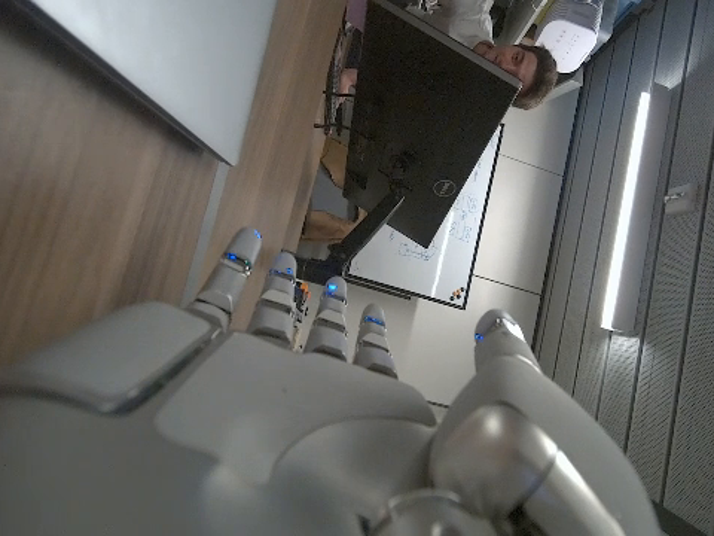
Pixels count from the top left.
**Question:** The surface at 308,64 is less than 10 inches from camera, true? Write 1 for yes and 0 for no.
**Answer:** 0

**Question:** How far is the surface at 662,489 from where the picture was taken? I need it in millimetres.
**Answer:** Roughly 1161 millimetres from the viewpoint.

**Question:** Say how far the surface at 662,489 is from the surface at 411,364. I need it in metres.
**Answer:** Approximately 1.342 metres.

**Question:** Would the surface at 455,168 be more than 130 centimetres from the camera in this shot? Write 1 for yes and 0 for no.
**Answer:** 0

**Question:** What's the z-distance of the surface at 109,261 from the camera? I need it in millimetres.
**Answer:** Roughly 171 millimetres from the viewpoint.

